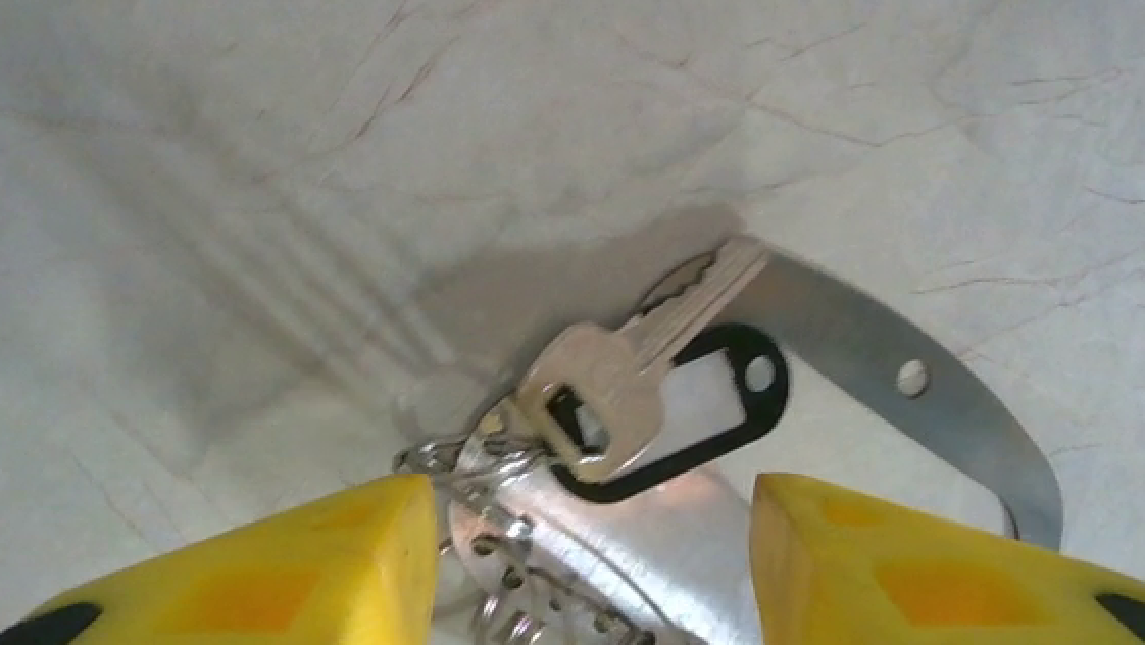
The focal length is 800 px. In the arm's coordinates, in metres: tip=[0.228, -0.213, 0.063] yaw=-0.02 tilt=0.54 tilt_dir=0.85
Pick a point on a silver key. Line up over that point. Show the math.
Silver key: pixel (594, 376)
Spot straight below the gripper: (492, 409)
Gap right in the image ≈ 0.018 m
Gap up in the image ≈ 0.004 m
Image right, in the arm's axes = (cos(yaw), sin(yaw)) = (cos(-0.02), sin(-0.02)) = (1.000, -0.020)
Image up, in the arm's axes = (-sin(yaw), cos(yaw)) = (0.020, 1.000)
Move = gap right * image right + gap up * image up = 0.018 * (1.000, -0.020) + 0.004 * (0.020, 1.000) = (0.018, 0.004) m
New position = tip + move = (0.228, -0.213) + (0.018, 0.004) = (0.246, -0.209) m
Length of the move = sqrt(0.018^2 + 0.004^2) = 0.018 m
Lined up already (within 0.02 m)? 0.018 < 0.02, so yes
